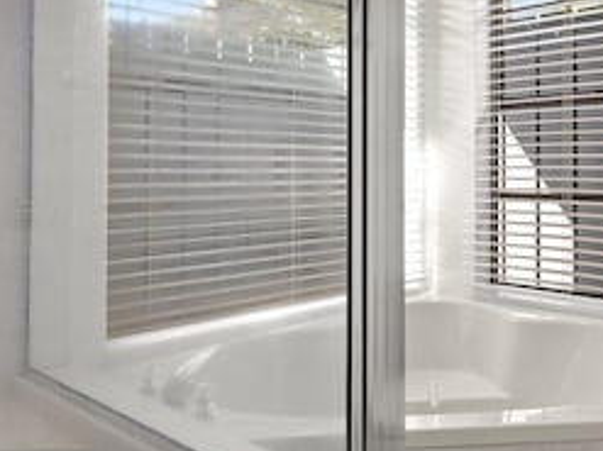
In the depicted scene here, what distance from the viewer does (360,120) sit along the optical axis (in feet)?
3.15

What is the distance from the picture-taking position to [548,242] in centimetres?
280

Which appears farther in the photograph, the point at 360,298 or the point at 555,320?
the point at 555,320

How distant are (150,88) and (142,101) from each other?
17mm

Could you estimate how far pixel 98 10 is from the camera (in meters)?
0.71

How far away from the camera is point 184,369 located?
2.74 ft

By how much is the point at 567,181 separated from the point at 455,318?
69 cm

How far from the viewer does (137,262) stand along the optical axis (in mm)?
771

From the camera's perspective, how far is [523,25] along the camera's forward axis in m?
2.80

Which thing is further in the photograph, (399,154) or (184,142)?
(399,154)

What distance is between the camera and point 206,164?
2.74ft

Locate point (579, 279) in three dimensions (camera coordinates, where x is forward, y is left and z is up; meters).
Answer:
(2.67, -1.07, -0.21)

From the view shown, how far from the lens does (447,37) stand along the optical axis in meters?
3.08

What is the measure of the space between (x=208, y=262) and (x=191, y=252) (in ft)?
0.08

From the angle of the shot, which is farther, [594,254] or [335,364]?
[594,254]

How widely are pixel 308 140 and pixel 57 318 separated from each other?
372 mm

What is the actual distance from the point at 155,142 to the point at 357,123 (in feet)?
0.94

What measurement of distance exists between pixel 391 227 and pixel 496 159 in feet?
6.82

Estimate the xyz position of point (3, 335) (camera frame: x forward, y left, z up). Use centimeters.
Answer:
(65, 23, -8)

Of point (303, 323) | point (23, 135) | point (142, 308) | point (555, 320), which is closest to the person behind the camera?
point (23, 135)

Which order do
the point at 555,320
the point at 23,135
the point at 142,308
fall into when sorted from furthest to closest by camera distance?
the point at 555,320 > the point at 142,308 > the point at 23,135

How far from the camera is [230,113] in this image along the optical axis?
0.85m

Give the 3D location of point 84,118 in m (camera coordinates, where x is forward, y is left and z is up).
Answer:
(0.70, 0.19, 0.10)
